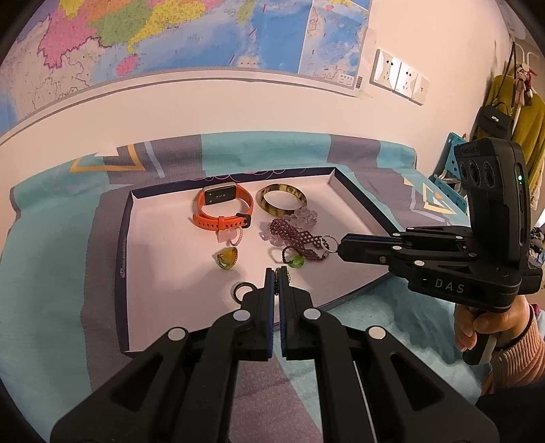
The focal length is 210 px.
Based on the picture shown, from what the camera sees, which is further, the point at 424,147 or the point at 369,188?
the point at 424,147

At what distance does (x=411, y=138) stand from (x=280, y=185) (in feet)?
1.715

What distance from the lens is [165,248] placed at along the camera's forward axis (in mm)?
193

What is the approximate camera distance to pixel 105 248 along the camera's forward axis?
175 millimetres

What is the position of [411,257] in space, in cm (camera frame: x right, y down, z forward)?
(9.2, 2.5, 11.7)

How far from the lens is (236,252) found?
195 mm

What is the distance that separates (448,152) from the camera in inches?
25.20

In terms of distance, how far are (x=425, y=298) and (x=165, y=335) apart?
0.868 ft

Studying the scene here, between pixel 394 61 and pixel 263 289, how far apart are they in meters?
0.533

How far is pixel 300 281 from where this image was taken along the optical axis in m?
0.194

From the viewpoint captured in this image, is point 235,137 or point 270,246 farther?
point 235,137

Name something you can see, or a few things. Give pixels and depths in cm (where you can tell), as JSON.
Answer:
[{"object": "brown bangle", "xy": [280, 202]}, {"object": "purple bead bracelet", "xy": [300, 238]}, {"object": "orange watch", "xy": [223, 208], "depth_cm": 25.0}, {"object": "amber ring", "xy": [226, 257]}, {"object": "map", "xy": [191, 34]}, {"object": "shallow white tray", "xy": [163, 258], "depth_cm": 18.4}]

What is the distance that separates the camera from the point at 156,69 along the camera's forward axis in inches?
8.17

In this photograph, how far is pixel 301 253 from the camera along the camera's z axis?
0.216 m

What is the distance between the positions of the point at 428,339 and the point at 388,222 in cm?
15.5

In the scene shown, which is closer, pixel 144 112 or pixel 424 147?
pixel 144 112

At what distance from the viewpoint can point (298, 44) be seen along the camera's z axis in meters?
0.256

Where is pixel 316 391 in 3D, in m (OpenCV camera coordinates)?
(0.033, 0.133, 0.120)
